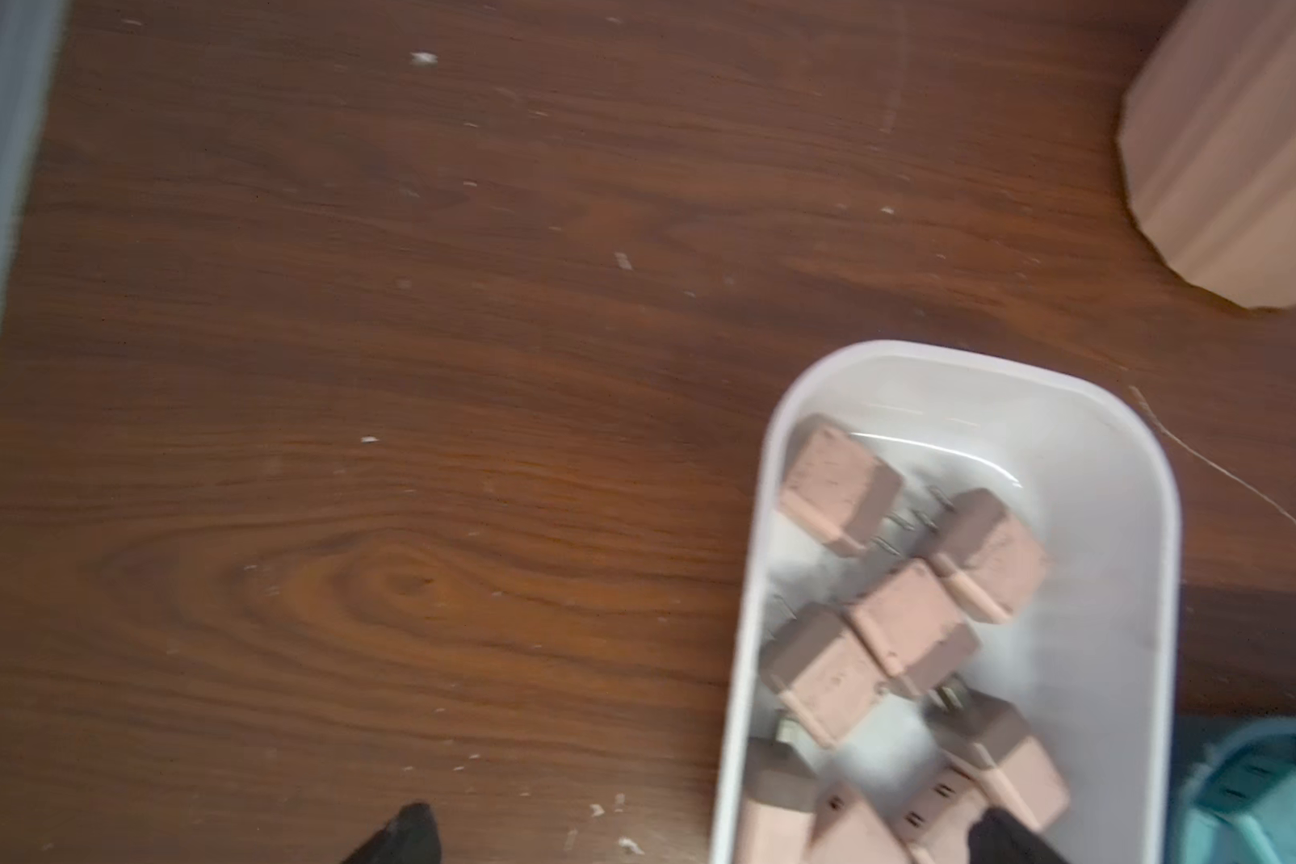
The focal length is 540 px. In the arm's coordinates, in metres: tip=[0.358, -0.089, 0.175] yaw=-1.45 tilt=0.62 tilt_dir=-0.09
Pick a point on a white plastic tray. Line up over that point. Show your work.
White plastic tray: pixel (967, 419)
Where the gripper would land: (647, 661)
Gap right in the picture ≈ 0.149 m
Gap up in the picture ≈ 0.104 m
Picture right, in the arm's axes = (cos(yaw), sin(yaw)) = (cos(-1.45), sin(-1.45)) = (0.121, -0.993)
Picture up, in the arm's axes = (-sin(yaw), cos(yaw)) = (0.993, 0.121)
Move = gap right × picture right + gap up × picture up = 0.149 × (0.121, -0.993) + 0.104 × (0.993, 0.121) = (0.121, -0.135) m
Target = tip + move = (0.358, -0.089) + (0.121, -0.135) = (0.479, -0.224) m
Length of the move = √(0.121² + (-0.135)²) = 0.181 m
Lined up to begin with (within 0.02 m)? 0.181 ≥ 0.02, so no
